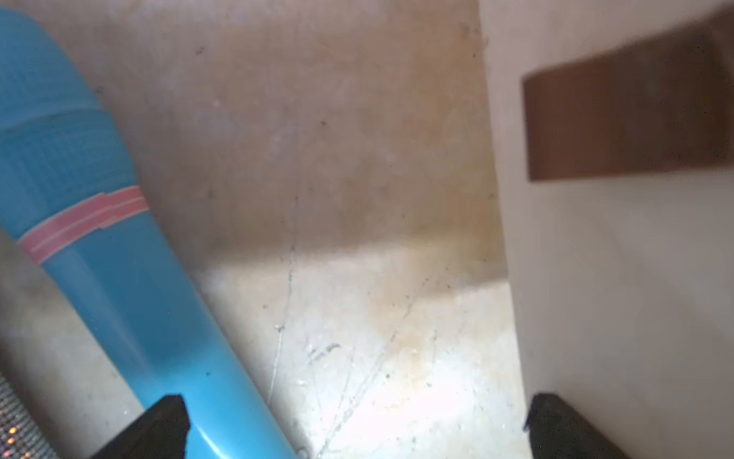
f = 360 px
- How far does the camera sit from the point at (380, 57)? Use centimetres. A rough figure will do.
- 17 centimetres
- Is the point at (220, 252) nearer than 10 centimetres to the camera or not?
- nope
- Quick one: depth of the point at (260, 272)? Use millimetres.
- 159 millimetres
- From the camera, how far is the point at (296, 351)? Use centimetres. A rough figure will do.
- 17 centimetres
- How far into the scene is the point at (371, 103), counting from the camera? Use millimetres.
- 167 millimetres
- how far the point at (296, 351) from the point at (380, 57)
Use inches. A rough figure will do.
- 5 inches
